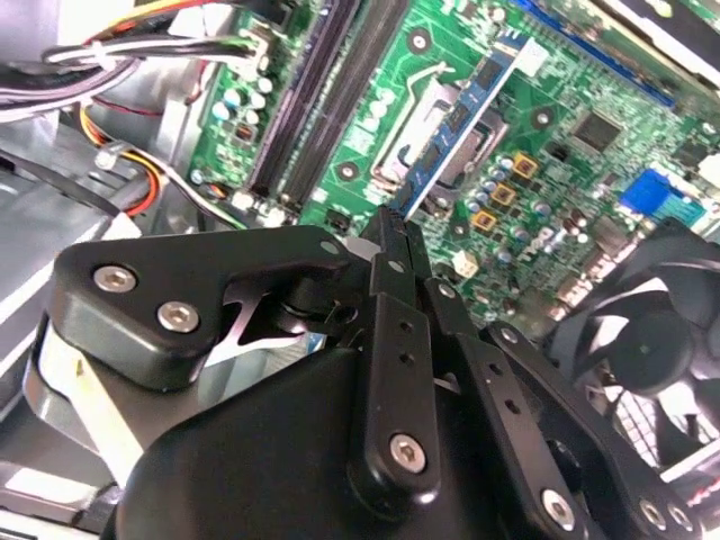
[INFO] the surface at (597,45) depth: 19 cm
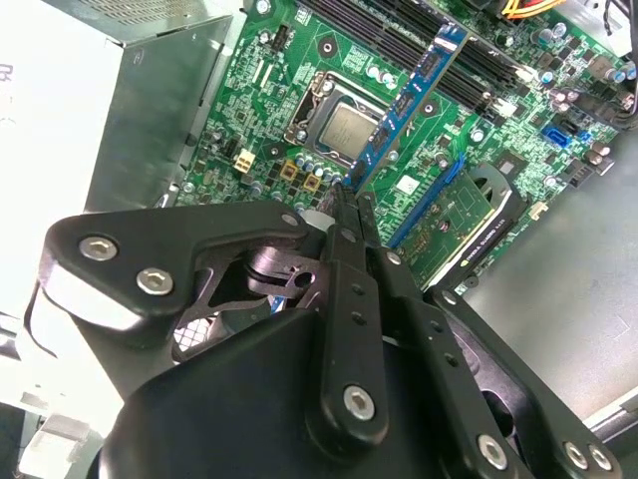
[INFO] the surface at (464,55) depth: 24 cm
